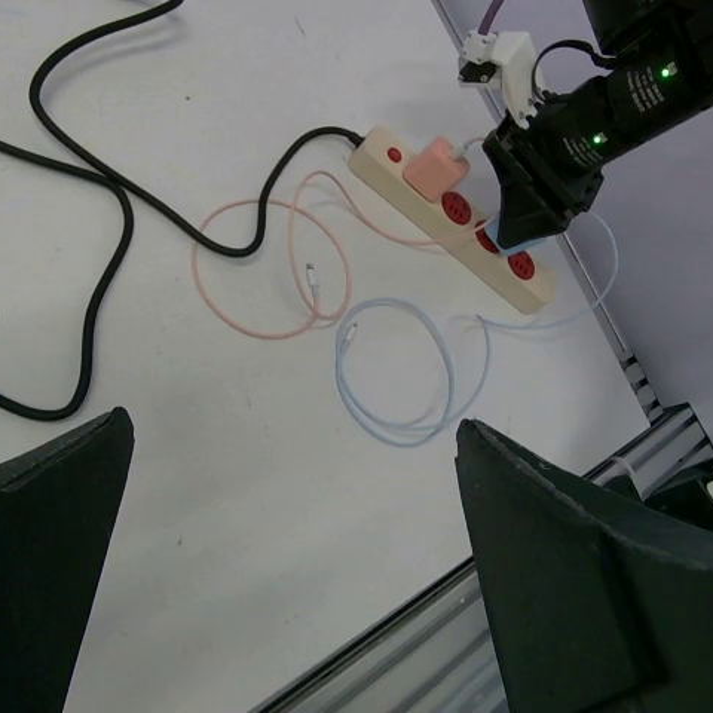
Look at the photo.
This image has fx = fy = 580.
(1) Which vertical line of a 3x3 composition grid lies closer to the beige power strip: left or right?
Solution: Right.
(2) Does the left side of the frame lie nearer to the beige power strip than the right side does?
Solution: No.
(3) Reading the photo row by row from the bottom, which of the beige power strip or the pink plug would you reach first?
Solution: The beige power strip.
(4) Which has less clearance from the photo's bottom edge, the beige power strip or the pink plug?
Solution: The beige power strip.
